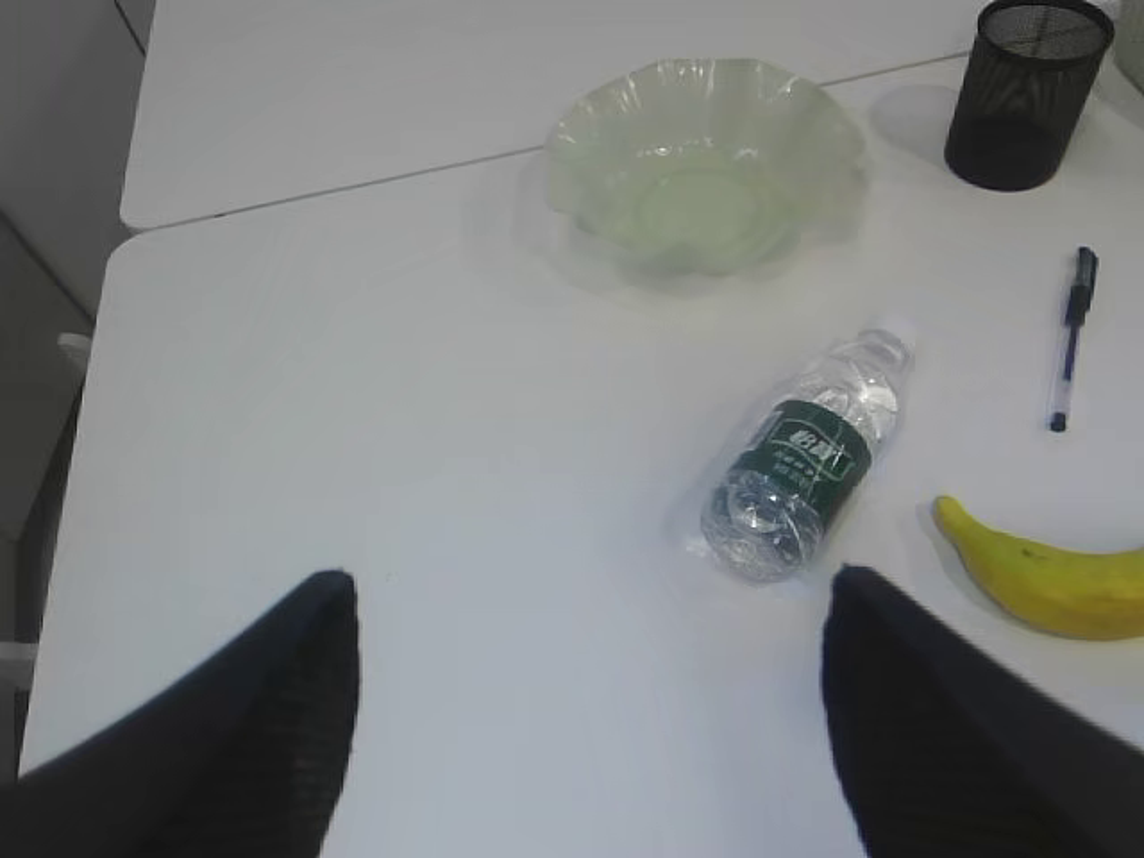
Q: Interpolating halfway from the banana toward the bottle seen at (776, 501), is the new point to the left or right of where you started?
A: left
Q: Imagine looking back at the camera from the far side of the scene. Would the banana be on your left or right compared to the bottle seen at (776, 501)?
A: left
